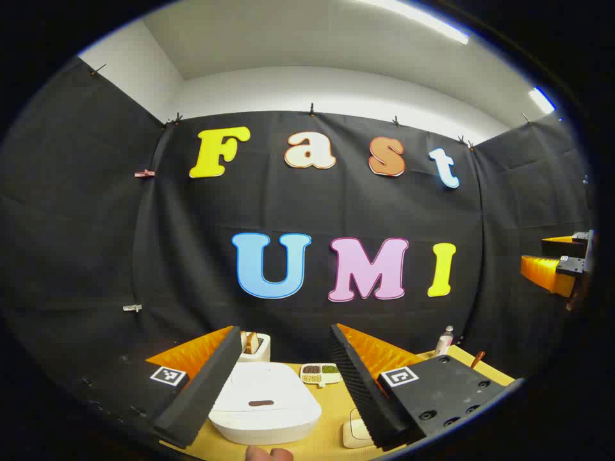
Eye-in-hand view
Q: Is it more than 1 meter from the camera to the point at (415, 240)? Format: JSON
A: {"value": false}
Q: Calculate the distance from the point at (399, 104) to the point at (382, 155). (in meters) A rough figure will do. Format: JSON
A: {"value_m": 0.59}
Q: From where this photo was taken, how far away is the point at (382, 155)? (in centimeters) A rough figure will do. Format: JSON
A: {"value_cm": 89}
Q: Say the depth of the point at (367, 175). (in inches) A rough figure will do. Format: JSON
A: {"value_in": 34}
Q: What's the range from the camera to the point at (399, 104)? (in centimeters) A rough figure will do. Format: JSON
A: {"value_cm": 100}
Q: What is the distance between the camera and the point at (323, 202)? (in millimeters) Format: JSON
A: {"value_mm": 858}
